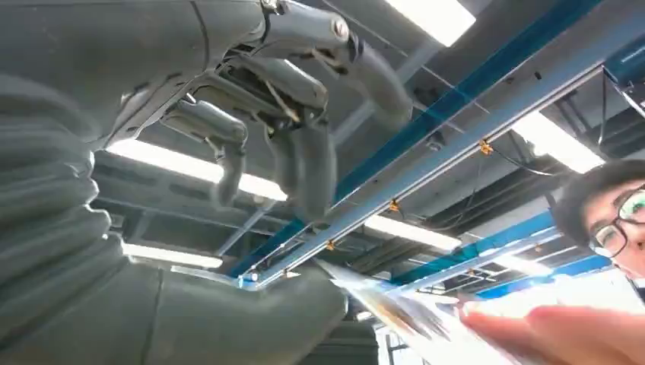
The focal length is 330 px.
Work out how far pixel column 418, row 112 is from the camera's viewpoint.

7.3 feet.

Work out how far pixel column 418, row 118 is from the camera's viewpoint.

7.3 feet.

